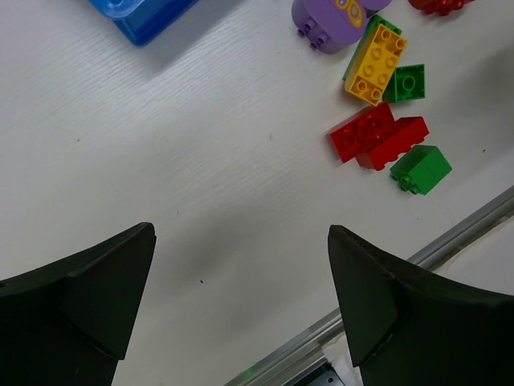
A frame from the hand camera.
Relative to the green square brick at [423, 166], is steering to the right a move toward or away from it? toward
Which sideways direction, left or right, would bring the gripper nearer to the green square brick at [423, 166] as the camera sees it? right
